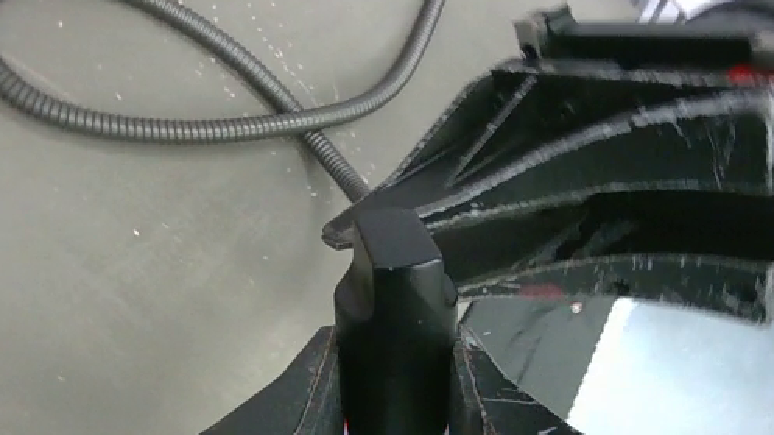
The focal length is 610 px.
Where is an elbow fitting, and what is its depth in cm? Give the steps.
Pixel: (394, 357)
Edges: (338, 350), (450, 350)
Size in pixels = 450 − 338 = 112 px
True size ≈ 2.2 cm
Depth = focal length × true size ÷ size in pixels = 610 × 2.2 ÷ 112 = 12.0 cm
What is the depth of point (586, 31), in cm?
18.5
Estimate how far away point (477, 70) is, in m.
0.500
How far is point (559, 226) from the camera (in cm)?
19.0
